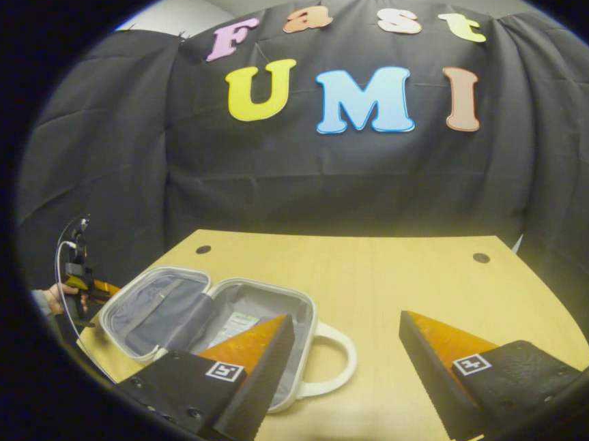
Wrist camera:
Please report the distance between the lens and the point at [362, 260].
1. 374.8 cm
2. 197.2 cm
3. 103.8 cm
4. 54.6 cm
4.
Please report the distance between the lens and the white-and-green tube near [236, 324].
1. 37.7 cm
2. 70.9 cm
1.
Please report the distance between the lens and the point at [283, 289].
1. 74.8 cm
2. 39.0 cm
2.
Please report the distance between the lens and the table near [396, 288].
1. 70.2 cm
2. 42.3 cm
2.
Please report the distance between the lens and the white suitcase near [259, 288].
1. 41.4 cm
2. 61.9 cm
1.
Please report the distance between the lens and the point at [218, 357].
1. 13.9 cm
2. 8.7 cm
2.
